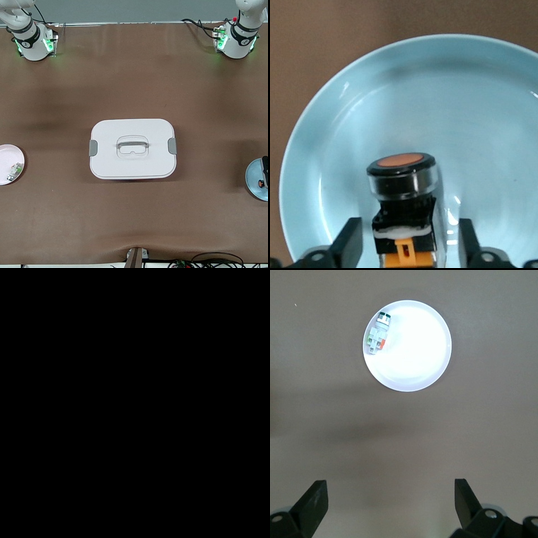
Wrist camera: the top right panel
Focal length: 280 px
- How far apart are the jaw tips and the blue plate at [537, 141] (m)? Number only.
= 0.093
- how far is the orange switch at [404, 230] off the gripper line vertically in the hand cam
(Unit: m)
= 0.023 up
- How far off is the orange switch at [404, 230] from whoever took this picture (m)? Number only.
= 0.125
